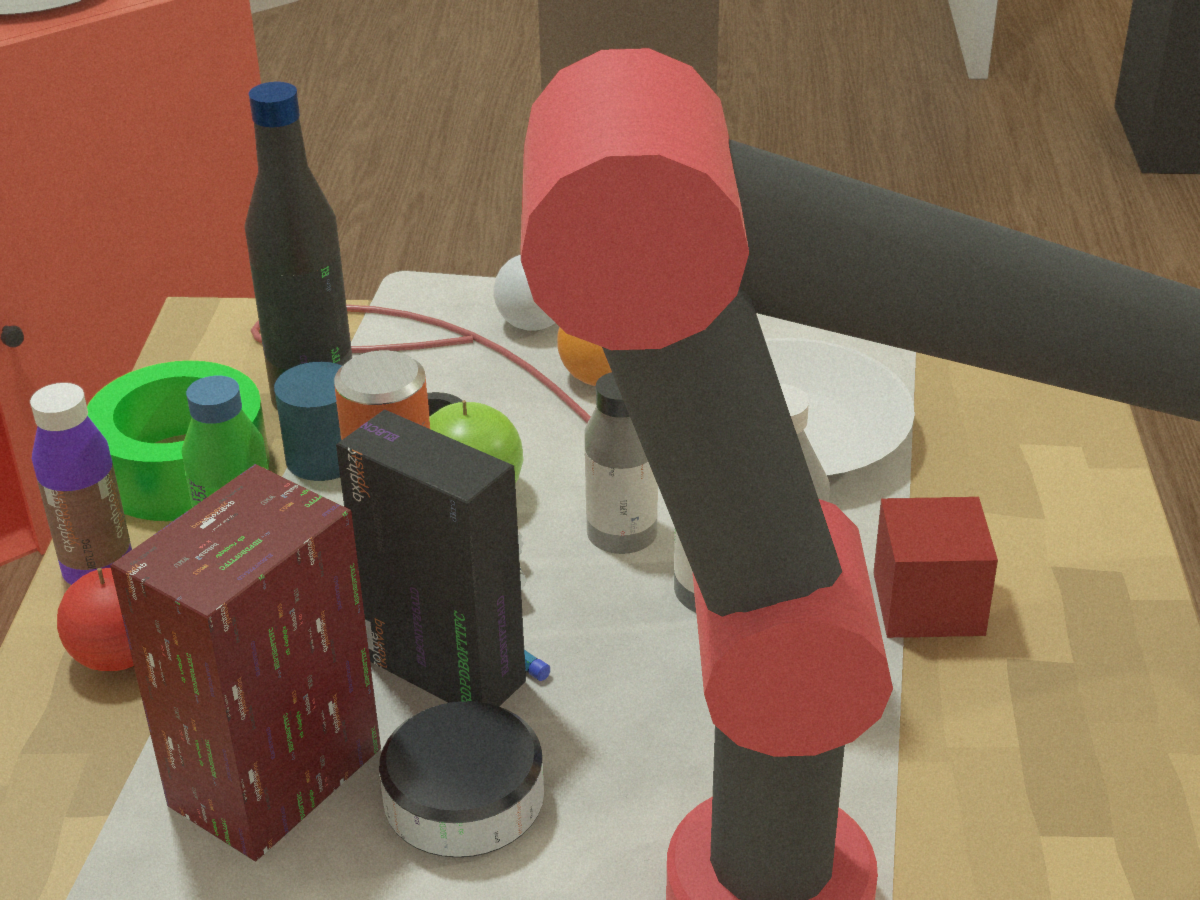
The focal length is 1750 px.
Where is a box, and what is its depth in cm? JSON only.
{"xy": [251, 656], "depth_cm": 83.7}
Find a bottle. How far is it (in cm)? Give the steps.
Position in the image: (292, 244)
Edges: (269, 82), (310, 362)
Apparent size = √((310 - 269)² + (362 - 82)²) = 283 px
Real size ≈ 19.0 cm
Distance from the camera = focal length × real size / apparent size = 1750 × 19.0 / 283 = 117.5 cm
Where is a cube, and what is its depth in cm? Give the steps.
Position in the image: (934, 567)
Edges: (934, 497), (936, 636)
Apparent size = √((936 - 934)² + (636 - 497)²) = 139 px
Real size ≈ 8.2 cm
Distance from the camera = focal length × real size / apparent size = 1750 × 8.2 / 139 = 103.2 cm
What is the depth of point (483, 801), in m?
0.885
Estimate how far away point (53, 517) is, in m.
1.047
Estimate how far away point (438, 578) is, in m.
0.934
